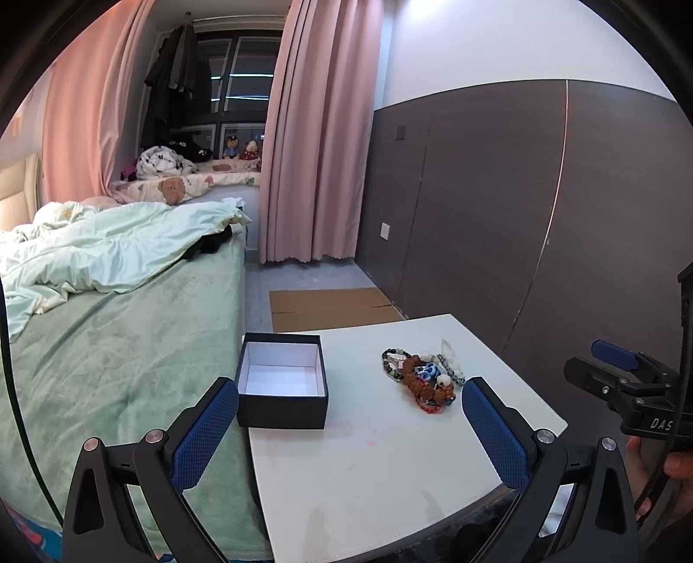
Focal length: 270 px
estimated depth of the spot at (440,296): 1.143 m
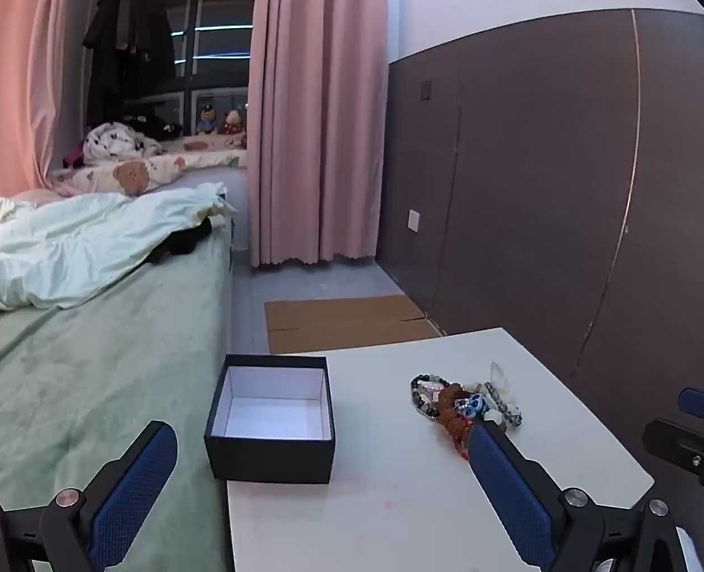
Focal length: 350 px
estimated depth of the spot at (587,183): 0.683 m
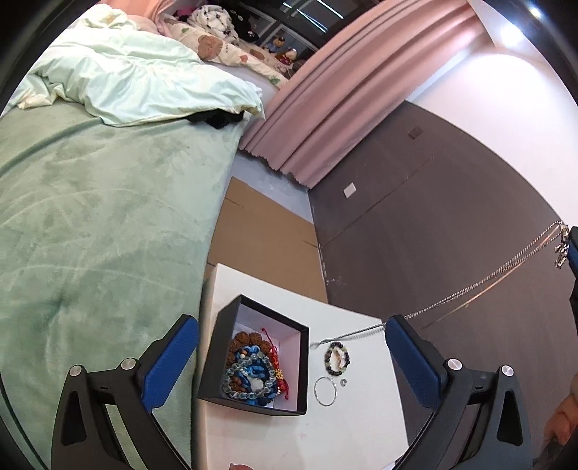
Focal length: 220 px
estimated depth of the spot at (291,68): 1.605 m
